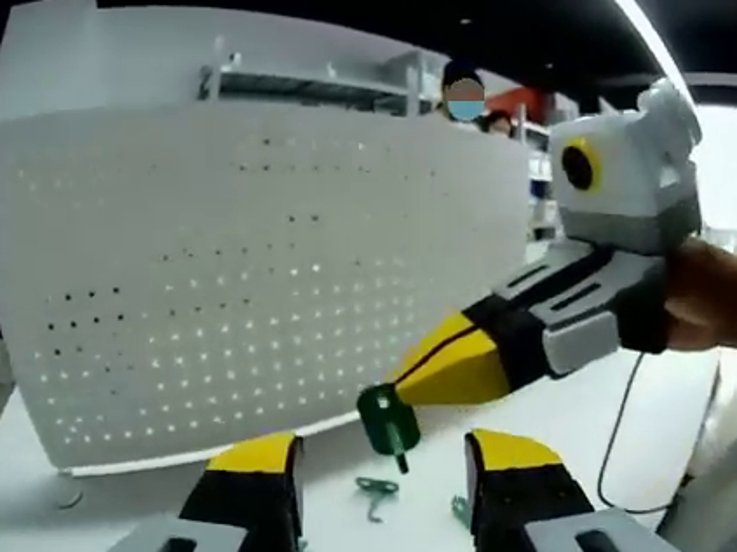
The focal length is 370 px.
From the green hook at pixel (389,425), how far is the white pegboard mounting plate at pixel (236,272)? Reply in plain English.
=> roughly 0.241 metres
Estimate the real-world distance between the spot at pixel (577,11) and the spot at pixel (600,80). Reply in plain English.
=> Close to 1.922 metres.
What depth does the camera see the spot at pixel (577,11) at? Reply in plain English.
=> It's roughly 2.375 metres from the lens.
